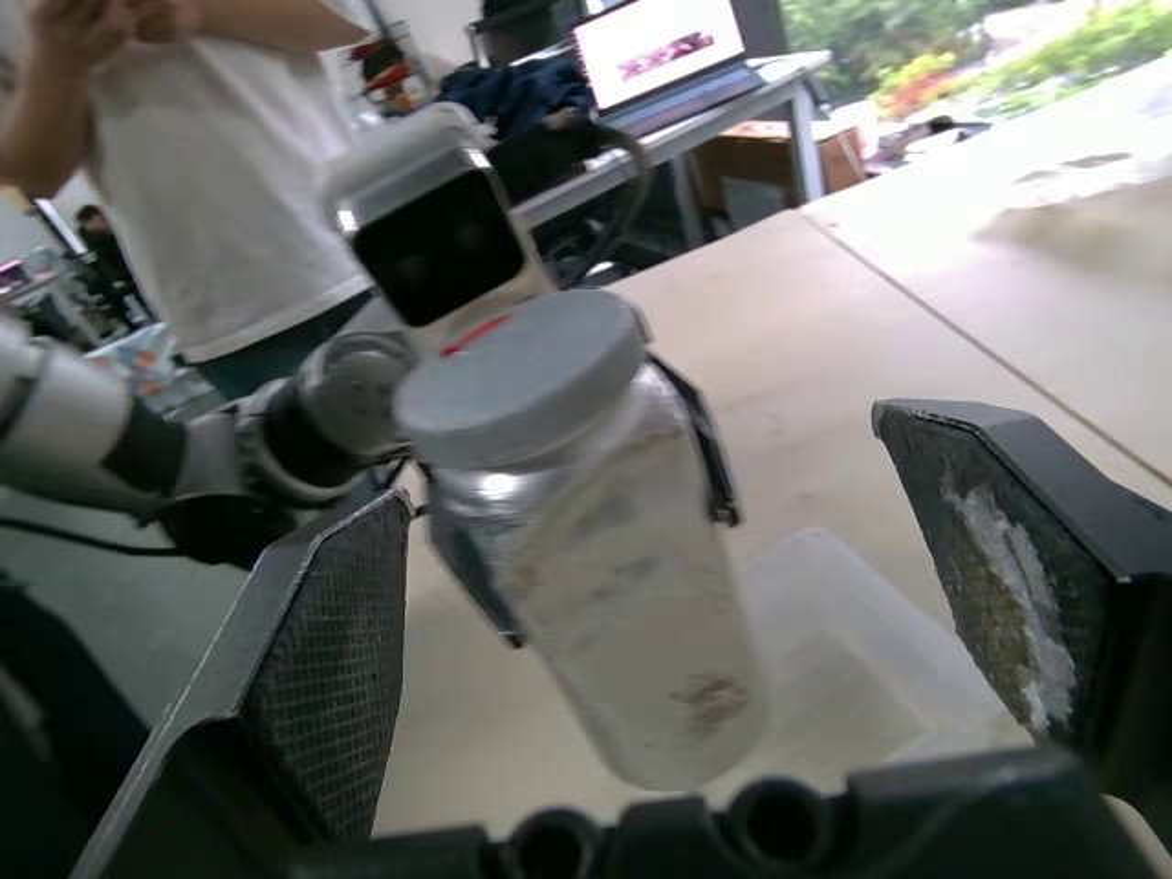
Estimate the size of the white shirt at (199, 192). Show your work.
Physical size: about 36.3 cm
Opposite edges: (116, 232), (346, 123)
Apparent size = sqrt((346 - 116)^2 + (232 - 123)^2) = 255 px
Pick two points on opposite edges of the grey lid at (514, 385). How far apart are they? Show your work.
Physical size: about 4.6 cm
Opposite edges: (416, 446), (634, 312)
Apparent size = sqrt((634 - 416)^2 + (446 - 312)^2) = 256 px
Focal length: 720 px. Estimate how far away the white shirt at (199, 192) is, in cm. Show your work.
Depth = focal length * physical size / apparent size = 720 * 36.3 / 255 = 102.5 cm
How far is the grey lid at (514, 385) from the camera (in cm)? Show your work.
Depth = focal length * physical size / apparent size = 720 * 4.6 / 256 = 12.9 cm
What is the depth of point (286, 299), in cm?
103.4
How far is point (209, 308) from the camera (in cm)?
102.8
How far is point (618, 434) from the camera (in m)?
0.125
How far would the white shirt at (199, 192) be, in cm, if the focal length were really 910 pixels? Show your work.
Depth = focal length * physical size / apparent size = 910 * 36.3 / 255 = 129.5 cm
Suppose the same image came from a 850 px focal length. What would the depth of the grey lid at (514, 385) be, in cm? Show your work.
Depth = focal length * physical size / apparent size = 850 * 4.6 / 256 = 15.3 cm
